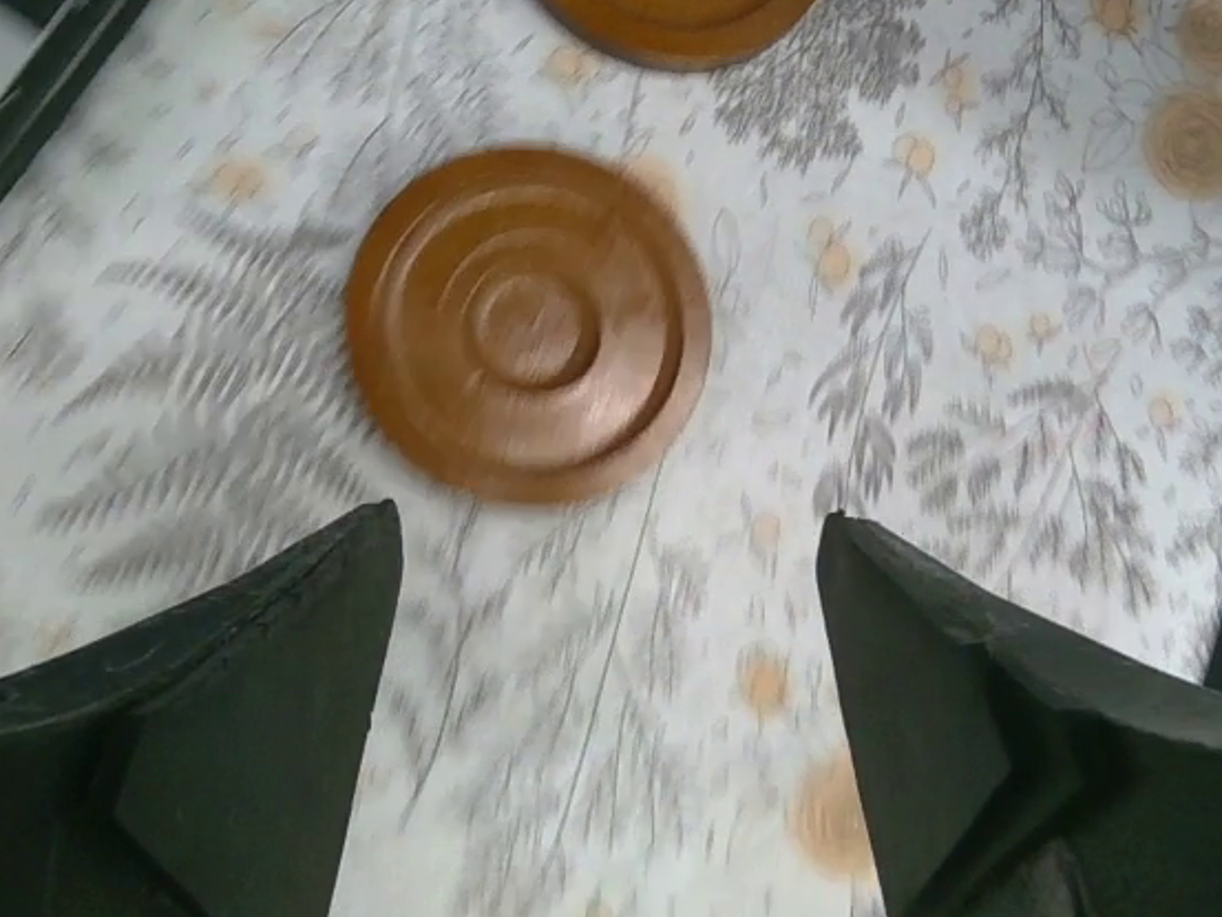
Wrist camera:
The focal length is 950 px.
**Is the breadth of the darker coaster at (524, 288) smaller than 0.2m?
Options: Yes | No**
Yes

**Range to the darker coaster at (524, 288)?
Options: 1.262m | 0.602m | 0.137m | 0.287m**
0.287m

